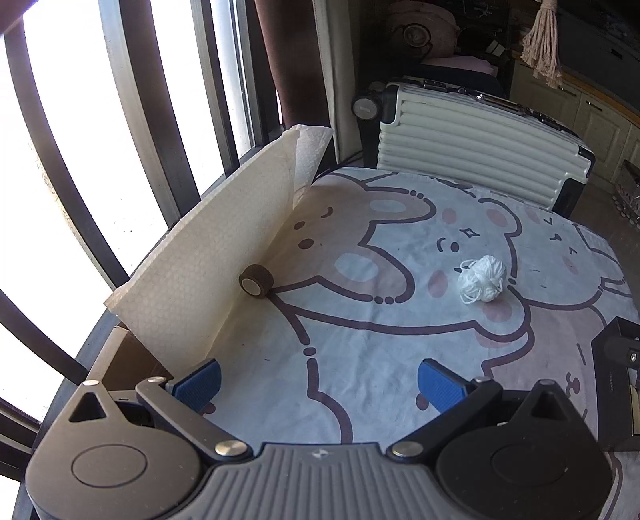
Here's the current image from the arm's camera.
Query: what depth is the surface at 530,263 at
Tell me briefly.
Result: Roughly 42.2 centimeters.
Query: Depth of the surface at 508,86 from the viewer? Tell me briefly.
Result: About 88.4 centimeters.
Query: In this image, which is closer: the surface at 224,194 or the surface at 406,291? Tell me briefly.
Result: The surface at 224,194 sits closer.
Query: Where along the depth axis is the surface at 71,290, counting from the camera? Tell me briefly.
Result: About 27.8 centimeters.
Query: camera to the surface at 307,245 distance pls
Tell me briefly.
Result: Estimated at 47.1 centimeters.
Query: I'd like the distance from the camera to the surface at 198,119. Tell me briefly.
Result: I'd say 40.9 centimeters.
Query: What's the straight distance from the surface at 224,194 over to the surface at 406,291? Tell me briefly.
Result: It's about 26.9 centimeters.
